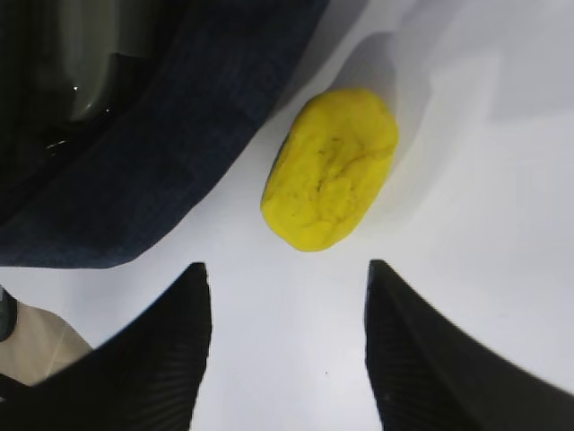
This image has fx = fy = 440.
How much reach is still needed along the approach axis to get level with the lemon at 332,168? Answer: 82 mm
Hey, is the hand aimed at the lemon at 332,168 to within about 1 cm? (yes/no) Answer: no
